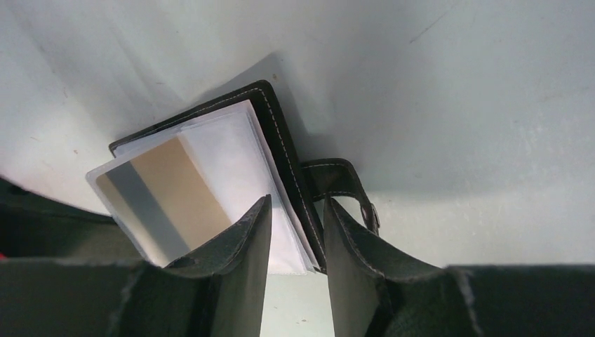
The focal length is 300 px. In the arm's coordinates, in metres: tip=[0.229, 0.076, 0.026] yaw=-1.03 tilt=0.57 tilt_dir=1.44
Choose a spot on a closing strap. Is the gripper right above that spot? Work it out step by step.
Closing strap: pixel (331, 177)
Where the gripper would land: (301, 197)
Offset right in the picture ≈ 0.013 m
Offset up in the picture ≈ 0.011 m
Picture right, in the arm's axes = (cos(yaw), sin(yaw)) = (cos(-1.03), sin(-1.03)) = (0.515, -0.857)
Picture up, in the arm's axes = (-sin(yaw), cos(yaw)) = (0.857, 0.515)
Move = offset right × picture right + offset up × picture up = 0.013 × (0.515, -0.857) + 0.011 × (0.857, 0.515) = (0.016, -0.005) m
Target = tip + move = (0.229, 0.076) + (0.016, -0.005) = (0.245, 0.071) m
Length of the move = √(0.016² + (-0.005)²) = 0.017 m
Lined up (within 0.02 m)? 0.017 < 0.02, so yes
